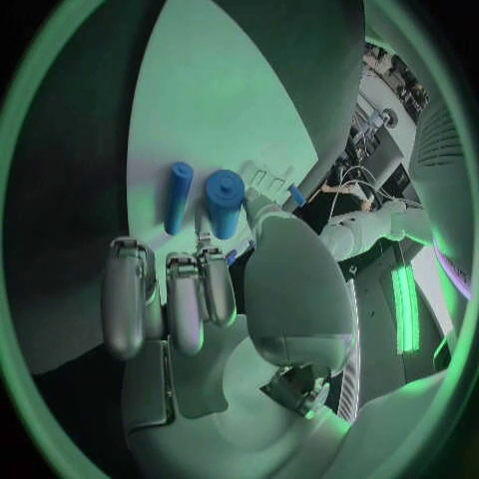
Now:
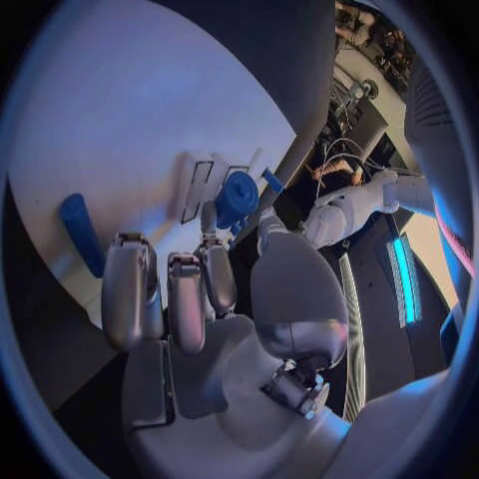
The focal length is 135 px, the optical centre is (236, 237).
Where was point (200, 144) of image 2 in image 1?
[258, 153]
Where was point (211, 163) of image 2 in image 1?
[264, 168]
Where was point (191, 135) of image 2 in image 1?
[256, 145]
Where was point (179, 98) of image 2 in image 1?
[257, 119]
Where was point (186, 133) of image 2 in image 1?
[254, 143]
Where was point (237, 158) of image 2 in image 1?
[275, 169]
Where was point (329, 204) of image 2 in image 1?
[341, 223]
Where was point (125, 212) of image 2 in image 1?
[201, 186]
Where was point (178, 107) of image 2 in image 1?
[255, 125]
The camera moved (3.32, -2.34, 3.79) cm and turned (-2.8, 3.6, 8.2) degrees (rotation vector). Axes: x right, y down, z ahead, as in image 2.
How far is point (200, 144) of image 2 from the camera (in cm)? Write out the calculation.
Match in image 1: (258, 153)
Lens distortion: too large to triangulate
Depth by eye: about 9.4 cm
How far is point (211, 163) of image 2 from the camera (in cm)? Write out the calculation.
Match in image 1: (264, 168)
Lens distortion: too large to triangulate
Depth by eye: about 10.3 cm
